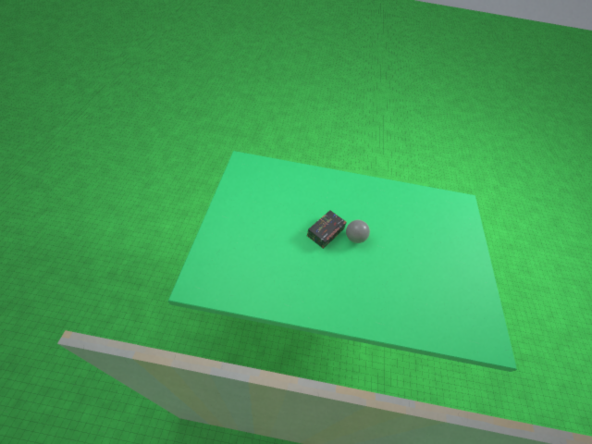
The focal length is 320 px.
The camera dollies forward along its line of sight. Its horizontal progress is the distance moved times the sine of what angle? ~37 deg
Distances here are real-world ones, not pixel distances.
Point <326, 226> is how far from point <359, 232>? ~0.105m
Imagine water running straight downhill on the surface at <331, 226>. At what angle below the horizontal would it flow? ~0 deg
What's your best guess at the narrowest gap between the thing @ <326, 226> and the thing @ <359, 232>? ~0.010m
